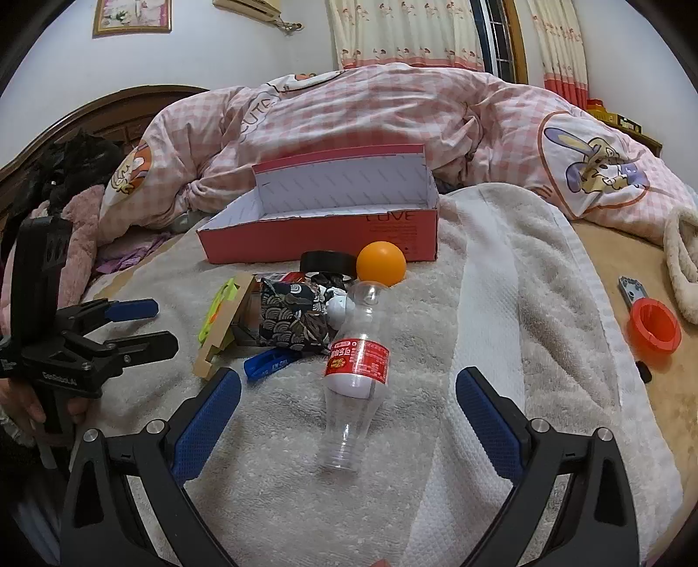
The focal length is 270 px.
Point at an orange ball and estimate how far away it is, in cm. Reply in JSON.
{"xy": [381, 262], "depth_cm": 20.0}
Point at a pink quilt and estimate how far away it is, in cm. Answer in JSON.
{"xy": [480, 128], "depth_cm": 40.3}
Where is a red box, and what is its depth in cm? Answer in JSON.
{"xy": [333, 199], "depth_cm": 40.4}
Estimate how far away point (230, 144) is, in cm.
47.1
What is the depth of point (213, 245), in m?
0.294
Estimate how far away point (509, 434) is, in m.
0.061
